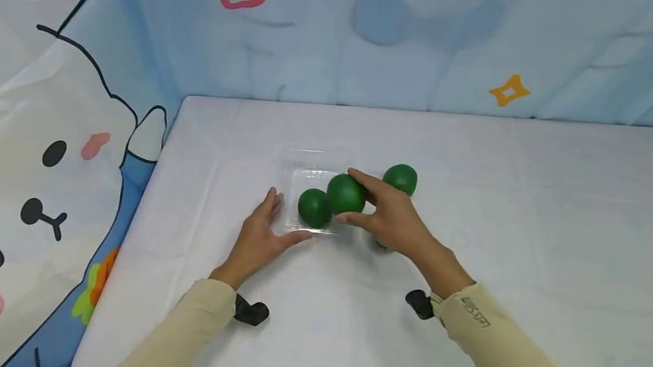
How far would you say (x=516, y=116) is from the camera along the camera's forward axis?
2.637ft

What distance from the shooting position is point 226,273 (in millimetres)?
508

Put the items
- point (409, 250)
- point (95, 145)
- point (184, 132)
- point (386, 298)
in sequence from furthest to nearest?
point (184, 132), point (386, 298), point (95, 145), point (409, 250)

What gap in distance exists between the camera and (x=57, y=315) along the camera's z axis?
462 millimetres

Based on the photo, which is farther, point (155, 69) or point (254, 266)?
point (155, 69)

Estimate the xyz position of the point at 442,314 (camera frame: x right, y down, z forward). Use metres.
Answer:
(0.121, 0.155, 0.427)

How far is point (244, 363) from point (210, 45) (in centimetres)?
56.5

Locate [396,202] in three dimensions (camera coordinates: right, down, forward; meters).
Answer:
(0.086, 0.026, 0.487)

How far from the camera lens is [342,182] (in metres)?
0.543

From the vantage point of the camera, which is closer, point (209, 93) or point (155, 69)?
point (155, 69)

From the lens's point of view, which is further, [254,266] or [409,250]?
[254,266]

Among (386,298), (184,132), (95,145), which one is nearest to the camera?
(95,145)

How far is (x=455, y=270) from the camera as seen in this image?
0.438 meters

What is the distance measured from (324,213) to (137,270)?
316 millimetres

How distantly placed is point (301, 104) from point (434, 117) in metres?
0.273

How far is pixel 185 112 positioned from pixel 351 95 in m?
0.345

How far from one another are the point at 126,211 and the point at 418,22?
57.8 cm

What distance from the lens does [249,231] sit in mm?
544

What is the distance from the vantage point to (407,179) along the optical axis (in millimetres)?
655

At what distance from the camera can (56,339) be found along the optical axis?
46.6 cm

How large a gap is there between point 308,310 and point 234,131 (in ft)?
1.298

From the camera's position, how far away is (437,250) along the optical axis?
45.2 cm

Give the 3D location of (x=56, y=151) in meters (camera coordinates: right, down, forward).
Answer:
(-0.332, -0.043, 0.432)
